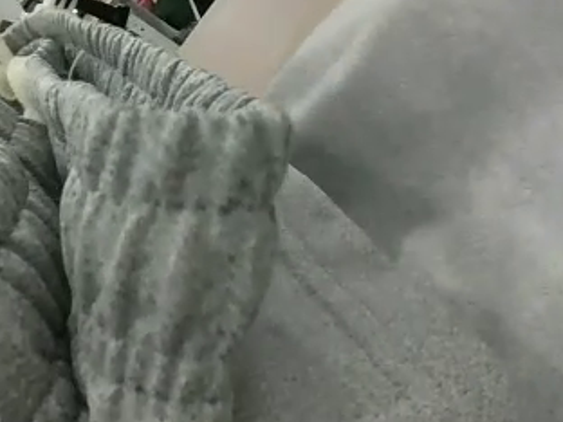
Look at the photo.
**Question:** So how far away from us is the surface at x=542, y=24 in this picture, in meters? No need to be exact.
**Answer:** 0.25 m

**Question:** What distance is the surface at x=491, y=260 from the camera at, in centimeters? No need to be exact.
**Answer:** 21 cm

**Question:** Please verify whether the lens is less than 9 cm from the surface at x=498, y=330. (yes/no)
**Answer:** no

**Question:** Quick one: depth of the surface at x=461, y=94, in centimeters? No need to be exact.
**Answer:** 26 cm

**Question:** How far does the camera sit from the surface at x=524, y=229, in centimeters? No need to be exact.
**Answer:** 21 cm

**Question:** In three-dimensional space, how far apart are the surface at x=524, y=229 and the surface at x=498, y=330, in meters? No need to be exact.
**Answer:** 0.04 m

